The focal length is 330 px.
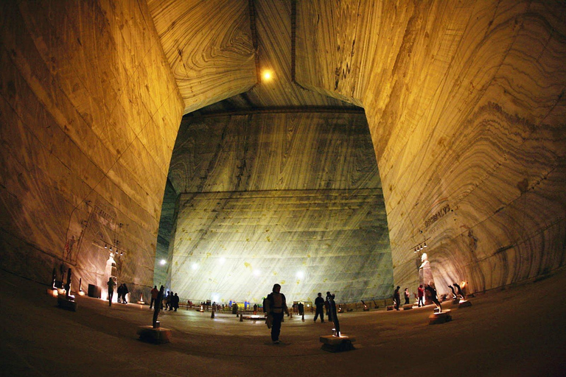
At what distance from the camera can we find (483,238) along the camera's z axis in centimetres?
566

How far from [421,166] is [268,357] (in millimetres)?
6083

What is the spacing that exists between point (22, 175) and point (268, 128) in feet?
43.4

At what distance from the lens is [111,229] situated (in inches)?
309

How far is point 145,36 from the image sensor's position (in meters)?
8.84

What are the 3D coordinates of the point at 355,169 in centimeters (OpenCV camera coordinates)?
(388, -100, 1753)

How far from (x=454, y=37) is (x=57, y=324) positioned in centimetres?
723

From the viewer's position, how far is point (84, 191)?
21.9 ft

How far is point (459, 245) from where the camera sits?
6.45m

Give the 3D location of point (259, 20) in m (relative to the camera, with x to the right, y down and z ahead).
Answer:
(-0.88, -6.37, 12.48)

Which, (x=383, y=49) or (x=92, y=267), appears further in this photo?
(x=383, y=49)

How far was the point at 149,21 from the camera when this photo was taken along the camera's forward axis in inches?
353

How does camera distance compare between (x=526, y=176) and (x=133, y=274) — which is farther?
(x=133, y=274)

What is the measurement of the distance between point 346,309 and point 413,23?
1136 cm

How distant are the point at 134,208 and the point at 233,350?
6575 mm

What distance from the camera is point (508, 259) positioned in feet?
16.5

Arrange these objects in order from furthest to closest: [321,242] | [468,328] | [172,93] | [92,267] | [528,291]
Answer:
[321,242]
[172,93]
[92,267]
[528,291]
[468,328]

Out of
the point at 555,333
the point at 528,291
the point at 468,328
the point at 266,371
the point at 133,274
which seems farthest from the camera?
the point at 133,274

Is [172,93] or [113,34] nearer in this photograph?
[113,34]

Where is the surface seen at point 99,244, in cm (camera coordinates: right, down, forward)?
(-409, 124, 731)

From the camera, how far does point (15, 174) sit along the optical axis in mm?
4633

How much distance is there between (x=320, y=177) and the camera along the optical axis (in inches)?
691

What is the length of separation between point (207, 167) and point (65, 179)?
11822 millimetres
